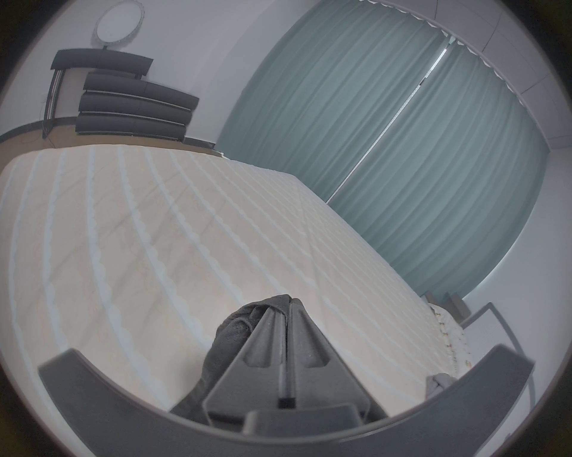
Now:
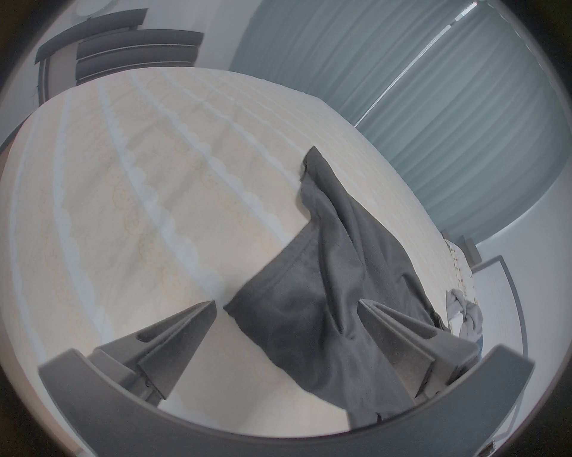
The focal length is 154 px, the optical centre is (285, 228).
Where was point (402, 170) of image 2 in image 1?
[377, 239]
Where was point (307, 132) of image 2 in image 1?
[249, 238]
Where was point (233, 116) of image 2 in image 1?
[154, 233]
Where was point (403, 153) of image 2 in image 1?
[377, 223]
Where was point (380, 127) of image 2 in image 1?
[353, 200]
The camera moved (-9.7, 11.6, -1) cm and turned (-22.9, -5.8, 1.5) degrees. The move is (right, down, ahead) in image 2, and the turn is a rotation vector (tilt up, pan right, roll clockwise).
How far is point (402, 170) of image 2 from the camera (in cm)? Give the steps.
Same point in image 1: (377, 239)
Lens distortion: too large to triangulate
Estimated depth ≈ 107.2 cm
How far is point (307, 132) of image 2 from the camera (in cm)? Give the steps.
Same point in image 1: (249, 238)
Lens distortion: too large to triangulate
Estimated depth ≈ 32.1 cm
